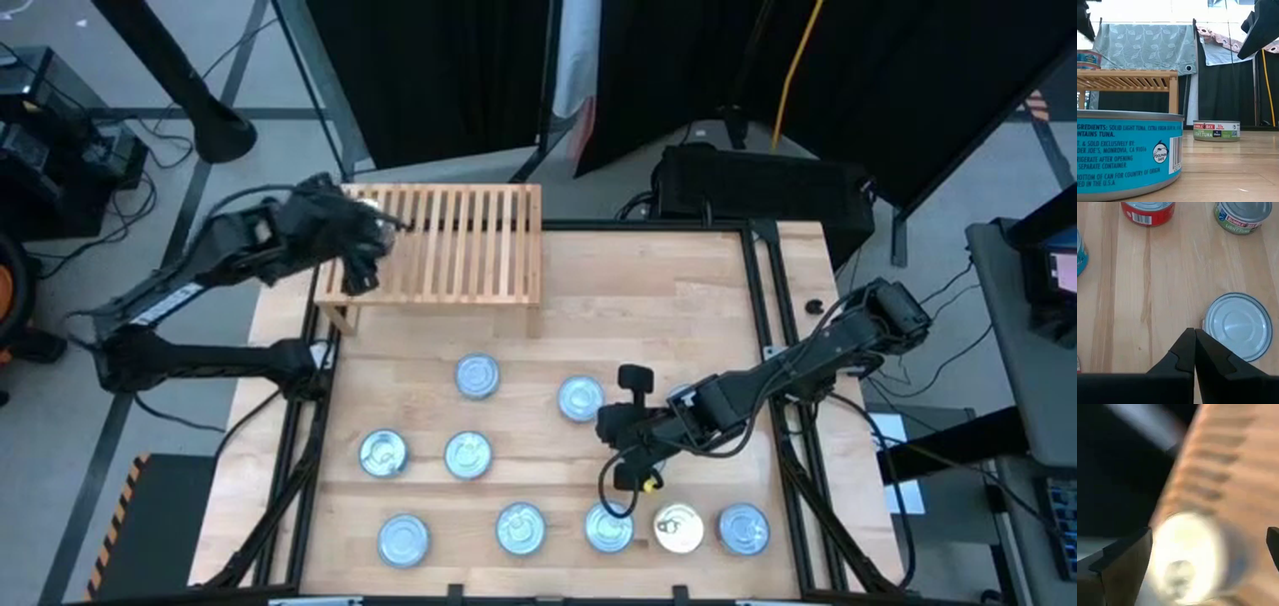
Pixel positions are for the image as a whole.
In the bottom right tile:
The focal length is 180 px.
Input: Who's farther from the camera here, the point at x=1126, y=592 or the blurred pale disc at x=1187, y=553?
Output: The blurred pale disc at x=1187, y=553
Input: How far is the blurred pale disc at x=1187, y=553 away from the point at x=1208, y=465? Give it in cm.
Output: 15.5 cm
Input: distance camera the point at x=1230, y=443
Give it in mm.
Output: 245 mm
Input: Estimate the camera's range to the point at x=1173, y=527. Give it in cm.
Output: 15.9 cm
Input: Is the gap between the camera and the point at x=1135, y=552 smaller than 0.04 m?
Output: No
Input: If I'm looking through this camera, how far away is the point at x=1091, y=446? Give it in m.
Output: 1.003 m
